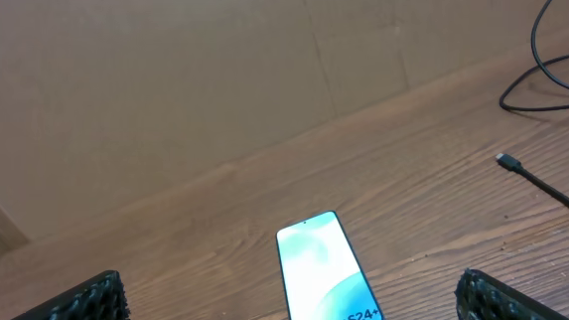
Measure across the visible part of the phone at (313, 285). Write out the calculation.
Physical span ≈ 7.3 cm
Endpoints: (286, 294), (362, 270)
Apparent span = √((362 - 286)² + (294 - 270)²) = 80 px
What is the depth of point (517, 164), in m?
0.339
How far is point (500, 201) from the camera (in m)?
0.313
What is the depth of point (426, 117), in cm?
50.4
